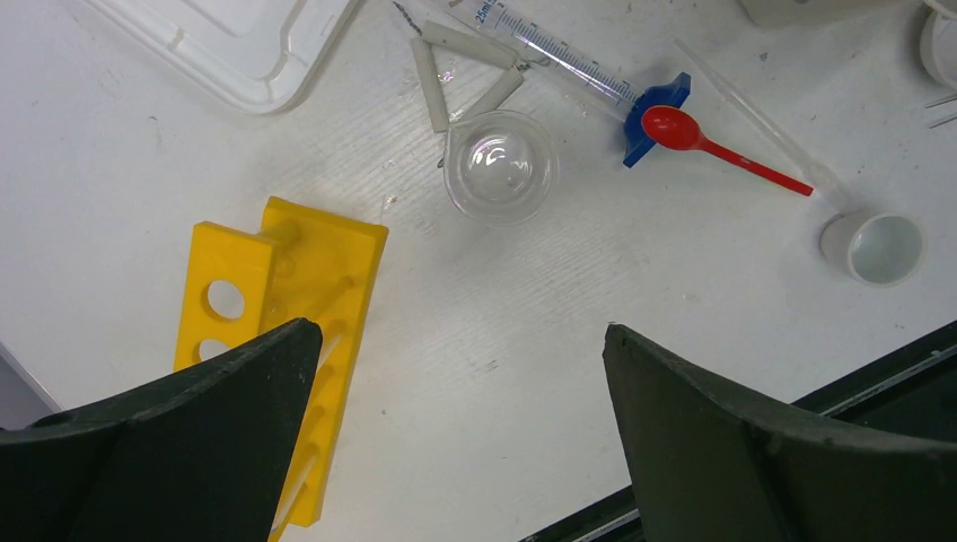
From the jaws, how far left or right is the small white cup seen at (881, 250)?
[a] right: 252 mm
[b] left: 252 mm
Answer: [a] right: 252 mm
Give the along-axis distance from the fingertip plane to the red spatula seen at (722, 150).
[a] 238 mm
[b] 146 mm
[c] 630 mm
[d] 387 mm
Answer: [b] 146 mm
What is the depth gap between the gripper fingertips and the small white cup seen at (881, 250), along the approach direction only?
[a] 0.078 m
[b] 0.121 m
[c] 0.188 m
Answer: [b] 0.121 m
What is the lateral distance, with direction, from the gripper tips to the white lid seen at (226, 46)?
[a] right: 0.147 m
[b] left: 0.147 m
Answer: [b] left: 0.147 m
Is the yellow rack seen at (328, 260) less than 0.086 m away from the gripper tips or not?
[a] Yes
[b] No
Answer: [b] No
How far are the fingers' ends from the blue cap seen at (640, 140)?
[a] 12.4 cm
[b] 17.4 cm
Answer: [b] 17.4 cm
